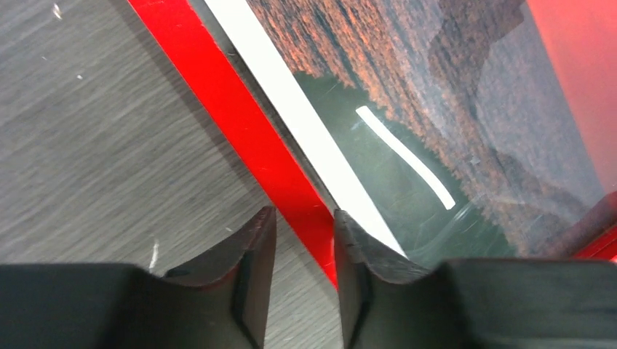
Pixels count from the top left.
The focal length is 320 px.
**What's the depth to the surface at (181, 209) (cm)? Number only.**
15.9

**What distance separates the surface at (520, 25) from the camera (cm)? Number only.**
17.5

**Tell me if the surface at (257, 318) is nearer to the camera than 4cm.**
no

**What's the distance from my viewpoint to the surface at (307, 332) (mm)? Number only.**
182

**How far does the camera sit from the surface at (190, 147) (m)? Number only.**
0.155

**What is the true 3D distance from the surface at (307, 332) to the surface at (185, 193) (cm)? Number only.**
10.5

